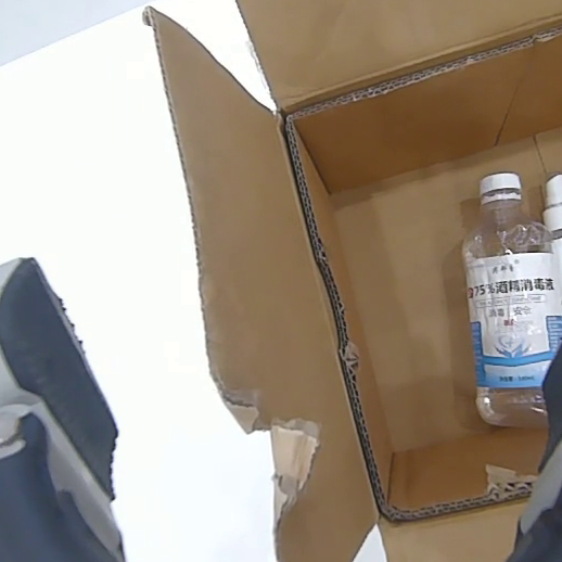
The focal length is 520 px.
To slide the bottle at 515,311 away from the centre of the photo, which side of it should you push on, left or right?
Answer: Left
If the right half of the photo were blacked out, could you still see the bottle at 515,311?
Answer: No
